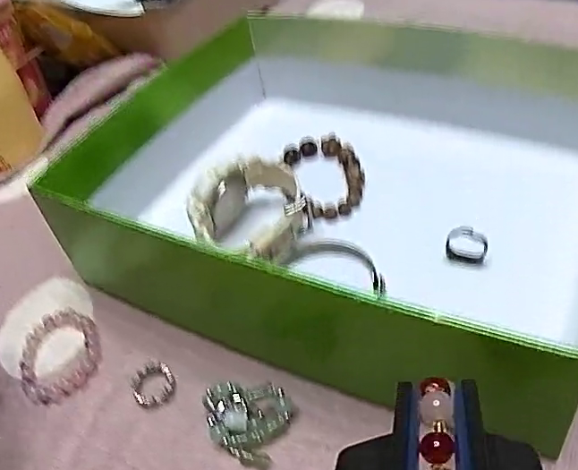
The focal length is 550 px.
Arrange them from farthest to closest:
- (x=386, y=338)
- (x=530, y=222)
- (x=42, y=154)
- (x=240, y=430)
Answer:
1. (x=42, y=154)
2. (x=530, y=222)
3. (x=240, y=430)
4. (x=386, y=338)

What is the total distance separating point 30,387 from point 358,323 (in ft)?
0.644

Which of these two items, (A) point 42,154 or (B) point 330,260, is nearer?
(B) point 330,260

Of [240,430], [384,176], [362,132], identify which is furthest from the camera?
[362,132]

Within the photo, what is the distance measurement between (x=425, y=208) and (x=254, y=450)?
161mm

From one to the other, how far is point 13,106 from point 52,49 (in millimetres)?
109

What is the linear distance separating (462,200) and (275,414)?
0.159m

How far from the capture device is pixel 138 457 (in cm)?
22.9

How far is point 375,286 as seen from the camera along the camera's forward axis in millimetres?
263

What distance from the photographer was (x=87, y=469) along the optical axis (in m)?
0.230

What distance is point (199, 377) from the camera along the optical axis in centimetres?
25.4

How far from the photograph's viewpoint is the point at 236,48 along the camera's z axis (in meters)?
0.386

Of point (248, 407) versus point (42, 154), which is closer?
point (248, 407)

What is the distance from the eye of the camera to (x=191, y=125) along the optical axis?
37.2 centimetres

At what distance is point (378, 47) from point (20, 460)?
0.319 m

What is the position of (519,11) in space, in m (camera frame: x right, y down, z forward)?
(0.218, -0.228, 0.483)

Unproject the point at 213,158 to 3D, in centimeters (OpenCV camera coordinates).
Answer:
(-5.4, -5.2, 38.1)

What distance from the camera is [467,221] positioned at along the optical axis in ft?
0.937

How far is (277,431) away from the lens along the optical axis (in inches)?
8.67

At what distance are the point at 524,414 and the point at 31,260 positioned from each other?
320 millimetres

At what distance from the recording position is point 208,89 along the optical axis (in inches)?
14.77

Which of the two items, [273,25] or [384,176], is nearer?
[384,176]

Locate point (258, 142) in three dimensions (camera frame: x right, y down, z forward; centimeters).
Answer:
(-2.3, -6.4, 38.5)
